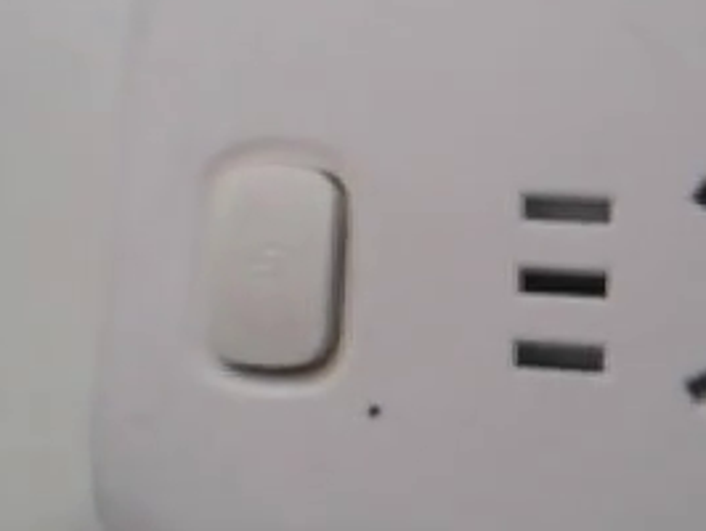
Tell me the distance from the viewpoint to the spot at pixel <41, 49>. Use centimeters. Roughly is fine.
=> 15 cm
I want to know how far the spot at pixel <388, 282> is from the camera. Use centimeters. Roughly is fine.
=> 11 cm
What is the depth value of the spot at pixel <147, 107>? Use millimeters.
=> 119 mm
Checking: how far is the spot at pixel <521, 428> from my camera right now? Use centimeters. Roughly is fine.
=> 11 cm
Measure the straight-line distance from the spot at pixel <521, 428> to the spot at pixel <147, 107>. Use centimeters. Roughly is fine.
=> 4 cm
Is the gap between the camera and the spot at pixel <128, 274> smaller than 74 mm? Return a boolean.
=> false
